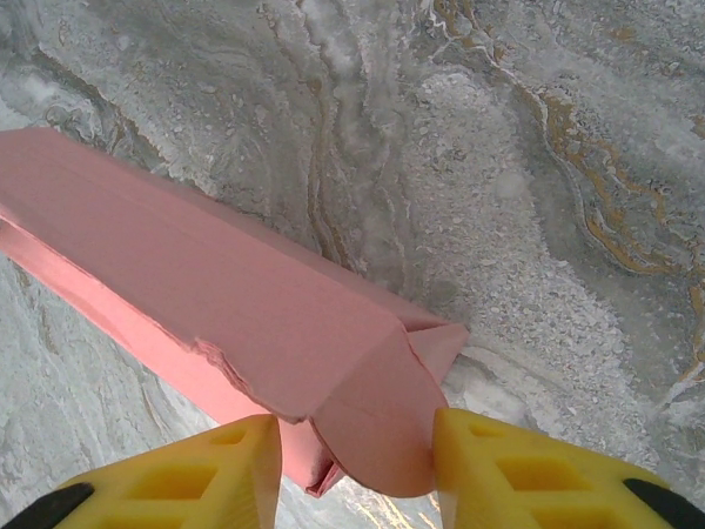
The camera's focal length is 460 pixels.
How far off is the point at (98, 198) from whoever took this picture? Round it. ~13 cm.
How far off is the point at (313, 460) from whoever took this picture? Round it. ~11 cm.
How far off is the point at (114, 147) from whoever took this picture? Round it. ~29 cm.
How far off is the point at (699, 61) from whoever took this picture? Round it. ~17 cm.
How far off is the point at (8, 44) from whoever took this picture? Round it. ~34 cm.
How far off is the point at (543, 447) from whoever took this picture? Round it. ~7 cm.
